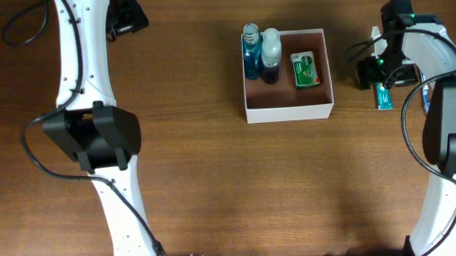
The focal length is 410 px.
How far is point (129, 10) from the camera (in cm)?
74.9
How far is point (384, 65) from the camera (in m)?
0.849
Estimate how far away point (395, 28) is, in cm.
73.2
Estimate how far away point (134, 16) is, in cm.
74.7
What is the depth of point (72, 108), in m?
0.527
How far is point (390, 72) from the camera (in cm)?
85.1
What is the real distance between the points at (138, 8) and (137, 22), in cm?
4.4
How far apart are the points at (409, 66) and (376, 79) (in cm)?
8.2
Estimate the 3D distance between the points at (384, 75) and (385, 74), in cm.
0.8
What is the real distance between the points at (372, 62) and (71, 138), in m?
0.618
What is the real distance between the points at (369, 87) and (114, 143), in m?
0.557
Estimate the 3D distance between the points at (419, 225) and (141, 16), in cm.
61.7
